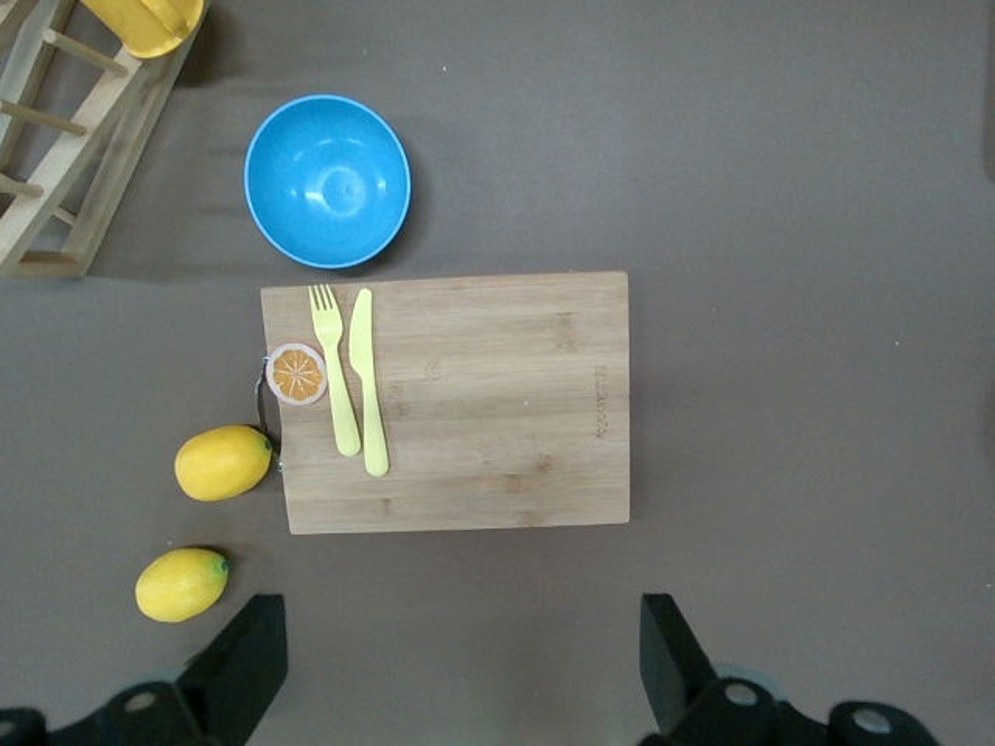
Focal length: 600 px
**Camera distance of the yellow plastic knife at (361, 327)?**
~21.3in

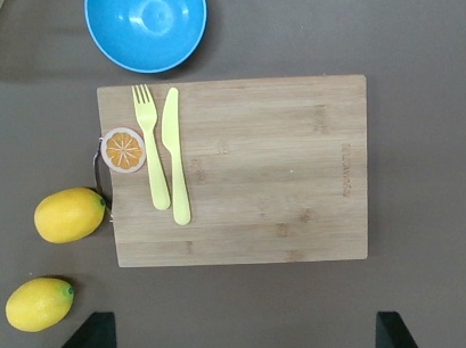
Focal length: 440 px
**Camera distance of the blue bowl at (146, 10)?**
~20.5in

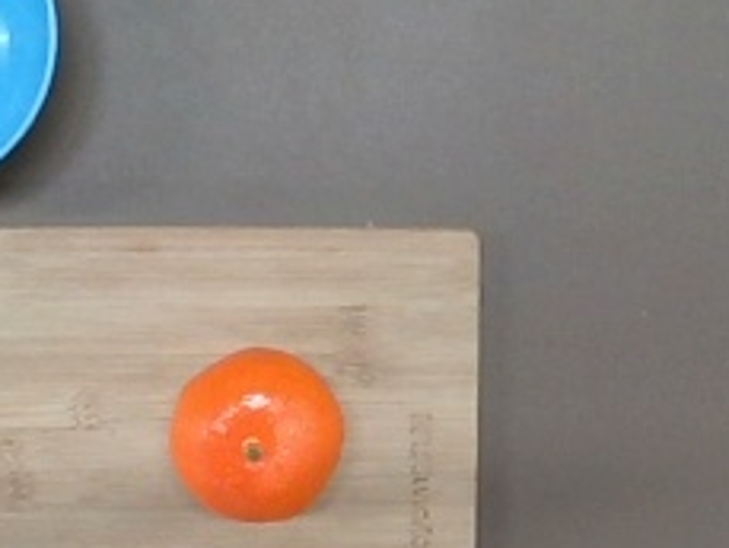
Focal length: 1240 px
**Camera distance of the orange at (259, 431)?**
~20.1in

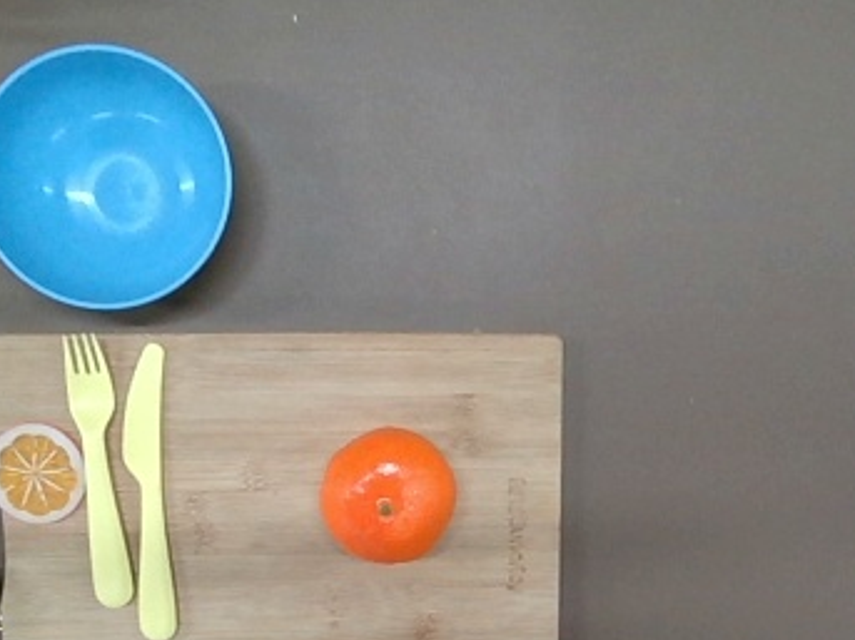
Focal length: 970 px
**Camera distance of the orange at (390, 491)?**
~20.1in

